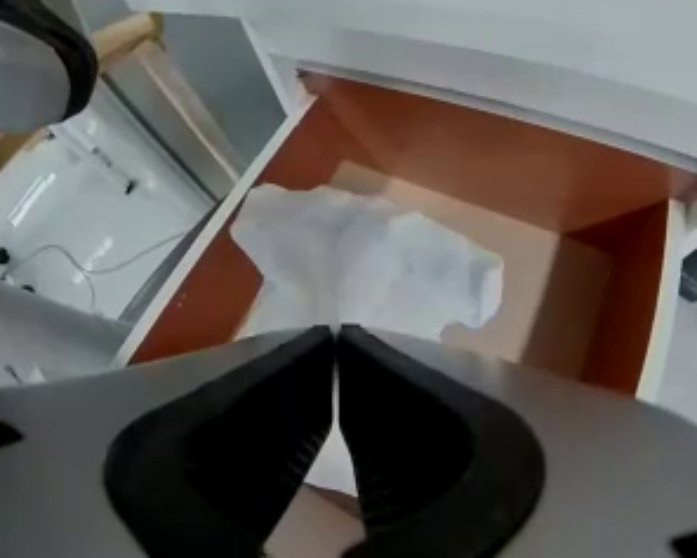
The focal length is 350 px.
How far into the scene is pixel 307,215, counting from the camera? About 13.1 centimeters
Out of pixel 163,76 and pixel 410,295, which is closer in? Pixel 410,295
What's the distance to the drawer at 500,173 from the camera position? About 25.2 centimeters
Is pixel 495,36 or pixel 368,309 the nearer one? Pixel 495,36
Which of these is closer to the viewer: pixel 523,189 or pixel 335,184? Pixel 523,189
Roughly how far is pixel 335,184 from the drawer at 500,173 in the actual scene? About 16.7 centimeters
